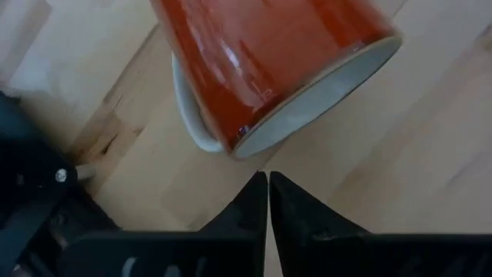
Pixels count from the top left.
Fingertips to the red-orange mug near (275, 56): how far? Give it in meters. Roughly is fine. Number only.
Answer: 0.06
